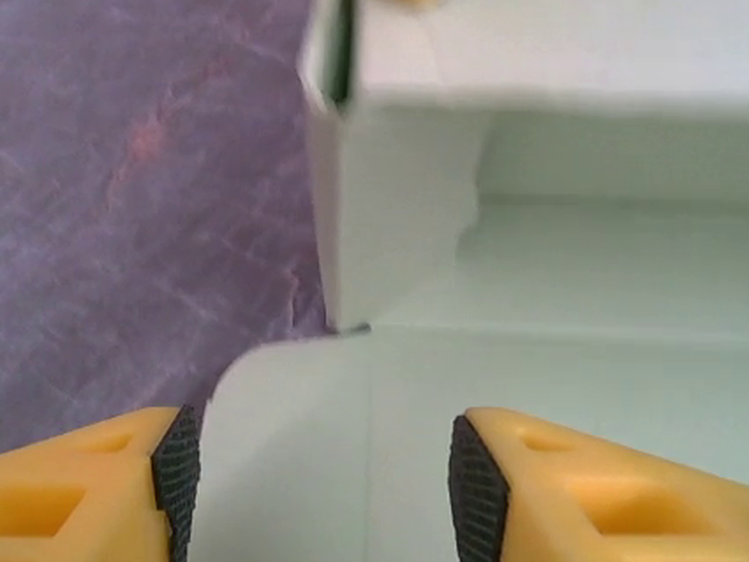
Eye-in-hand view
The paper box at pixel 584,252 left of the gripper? no
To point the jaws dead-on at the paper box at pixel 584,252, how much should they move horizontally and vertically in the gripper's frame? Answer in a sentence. To line the gripper up with the paper box at pixel 584,252 in its own frame, it should move 70 mm right and 27 mm down.
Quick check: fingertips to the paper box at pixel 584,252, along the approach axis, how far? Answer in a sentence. For the fingertips to be even with the paper box at pixel 584,252, the arm must advance 93 mm.
